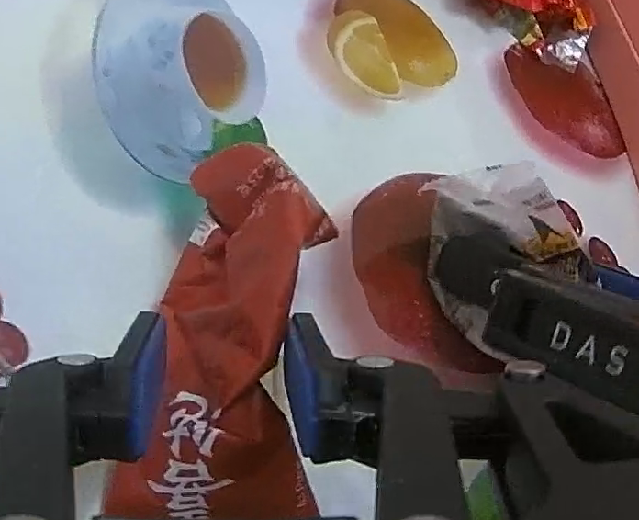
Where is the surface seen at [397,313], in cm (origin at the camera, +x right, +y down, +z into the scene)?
(2.7, 1.9, 23.5)

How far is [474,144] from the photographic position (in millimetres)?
298

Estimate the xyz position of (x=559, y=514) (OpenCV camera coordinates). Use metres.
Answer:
(0.026, 0.027, 0.067)

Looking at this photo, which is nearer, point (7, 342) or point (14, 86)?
point (7, 342)

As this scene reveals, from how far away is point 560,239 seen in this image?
0.784 ft

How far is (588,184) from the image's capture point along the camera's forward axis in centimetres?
32.3

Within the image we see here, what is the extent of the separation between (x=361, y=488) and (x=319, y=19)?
201 mm

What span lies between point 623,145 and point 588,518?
33.6cm

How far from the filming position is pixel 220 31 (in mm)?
267

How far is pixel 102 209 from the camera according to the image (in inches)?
8.13

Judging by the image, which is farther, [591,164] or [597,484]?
[591,164]

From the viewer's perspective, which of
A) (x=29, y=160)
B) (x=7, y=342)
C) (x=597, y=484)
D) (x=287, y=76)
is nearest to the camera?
(x=597, y=484)

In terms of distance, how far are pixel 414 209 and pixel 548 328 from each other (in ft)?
0.34

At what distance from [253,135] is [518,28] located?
7.79 inches

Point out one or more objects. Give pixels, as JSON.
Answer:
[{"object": "red packet", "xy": [237, 290]}]

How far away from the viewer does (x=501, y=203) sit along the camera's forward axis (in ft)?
0.79

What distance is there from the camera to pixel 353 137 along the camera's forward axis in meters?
0.27

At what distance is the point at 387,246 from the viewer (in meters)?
0.25
